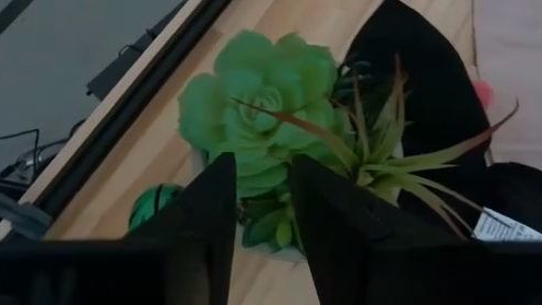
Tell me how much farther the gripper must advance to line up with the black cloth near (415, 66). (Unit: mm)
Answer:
Along where the gripper points, the separation between its tips and the black cloth near (415, 66) is 242mm.
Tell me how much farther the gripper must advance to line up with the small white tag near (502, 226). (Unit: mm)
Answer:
Along where the gripper points, the separation between its tips and the small white tag near (502, 226) is 123mm.
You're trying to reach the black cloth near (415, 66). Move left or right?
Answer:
To grasp the black cloth near (415, 66), the jaws have to slide right.
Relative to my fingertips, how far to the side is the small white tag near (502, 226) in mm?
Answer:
Centering the tool tip on the small white tag near (502, 226) calls for a sideways translation of 194mm to the right.
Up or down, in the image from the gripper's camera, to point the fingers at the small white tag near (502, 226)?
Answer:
To point right at the small white tag near (502, 226), the image-frame shift for the gripper is down.
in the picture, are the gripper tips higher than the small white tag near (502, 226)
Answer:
Yes.
